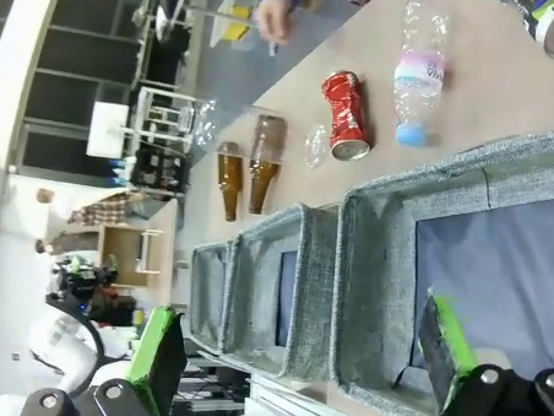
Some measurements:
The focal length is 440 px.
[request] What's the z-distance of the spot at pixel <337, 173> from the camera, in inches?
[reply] It's roughly 26.0 in from the lens.
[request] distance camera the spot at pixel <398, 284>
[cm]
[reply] Close to 48.2 cm.
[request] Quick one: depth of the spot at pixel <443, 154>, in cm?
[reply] About 46.4 cm from the camera.
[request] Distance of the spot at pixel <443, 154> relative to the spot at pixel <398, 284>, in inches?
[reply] Straight line: 6.0 in.
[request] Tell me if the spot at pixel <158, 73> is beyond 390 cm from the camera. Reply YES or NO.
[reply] YES
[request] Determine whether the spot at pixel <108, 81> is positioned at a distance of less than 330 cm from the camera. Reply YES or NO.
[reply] NO
